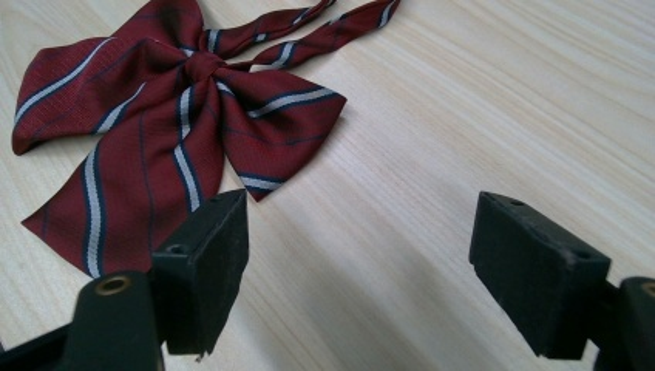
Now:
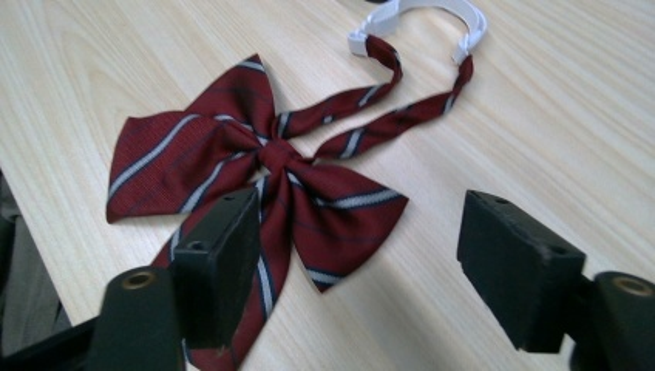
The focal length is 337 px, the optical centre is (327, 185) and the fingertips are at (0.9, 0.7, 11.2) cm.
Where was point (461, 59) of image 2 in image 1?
out of view
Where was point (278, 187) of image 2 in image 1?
[206, 95]
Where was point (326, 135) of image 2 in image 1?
[259, 51]
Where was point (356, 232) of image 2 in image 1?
[292, 135]
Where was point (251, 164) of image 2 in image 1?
[177, 77]
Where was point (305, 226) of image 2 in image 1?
[236, 132]
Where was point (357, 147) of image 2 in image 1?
[292, 55]
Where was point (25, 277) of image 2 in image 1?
out of view
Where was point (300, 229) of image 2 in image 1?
[231, 136]
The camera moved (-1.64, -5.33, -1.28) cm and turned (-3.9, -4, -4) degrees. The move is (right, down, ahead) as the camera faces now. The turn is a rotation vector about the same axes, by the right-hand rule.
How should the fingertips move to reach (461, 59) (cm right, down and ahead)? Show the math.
Match in image 1: out of view, so can't triangulate
Depth by eye ≈ 18.6 cm
Right of the camera = (x - centre x) × depth / focal length = (461 - 327) × 18.6 / 337 = 7.4 cm
Down from the camera = (y - centre y) × depth / focal length = (59 - 185) × 18.6 / 337 = -7.0 cm
Offset = (right, down, depth) - fingertips = (7.4, -7.0, 18.6) - (0.9, 0.7, 11.2) = (6.5, -7.7, 7.4) cm
Between the fingers? no
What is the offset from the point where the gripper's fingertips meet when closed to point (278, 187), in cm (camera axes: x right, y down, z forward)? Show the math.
Match in image 1: (206, 95)
Lens distortion: small
With the camera's turn undone = (206, 95) rotated by (3.9, 4, 4) degrees = (237, 65)
Shift in y = 65 - 187 = -122 px
Pixels from centre = 65 - 185 = -120 px
Depth = (focal length × move down - pixels from centre × move ahead) / shift = (337 × (-5.33) - (-120) × (-1.28)) / (-122) = (-1796.21 - 153.6) / (-122) = -1949.81 / (-122) = 16.0 cm
Right of the camera = (x - centre x) × depth / focal length = (278 - 327) × 16.0 / 337 = -2.3 cm
Down from the camera = (y - centre y) × depth / focal length = (187 - 185) × 16.0 / 337 = 0.1 cm
Offset = (right, down, depth) - fingertips = (-2.3, 0.1, 16.0) - (0.9, 0.7, 11.2) = (-3.2, -0.6, 4.8) cm
Between the fingers? no
